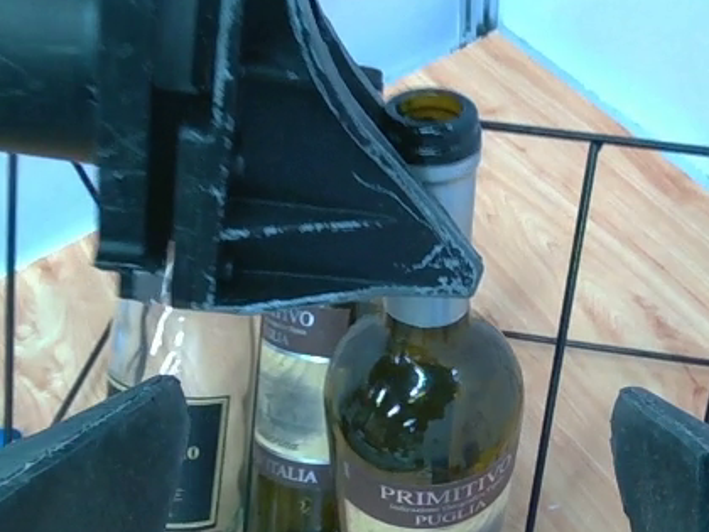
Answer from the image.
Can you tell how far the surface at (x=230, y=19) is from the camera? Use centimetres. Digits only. 14.9
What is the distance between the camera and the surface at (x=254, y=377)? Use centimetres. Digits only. 41.8
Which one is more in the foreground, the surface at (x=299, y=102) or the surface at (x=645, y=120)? surface at (x=299, y=102)
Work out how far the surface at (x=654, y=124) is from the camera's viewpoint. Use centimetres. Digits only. 66.3
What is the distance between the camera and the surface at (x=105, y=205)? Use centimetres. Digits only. 16.5
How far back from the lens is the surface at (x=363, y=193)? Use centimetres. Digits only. 18.6
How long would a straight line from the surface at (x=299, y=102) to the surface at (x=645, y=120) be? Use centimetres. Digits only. 59.0
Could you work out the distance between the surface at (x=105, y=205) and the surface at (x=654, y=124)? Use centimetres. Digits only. 61.3
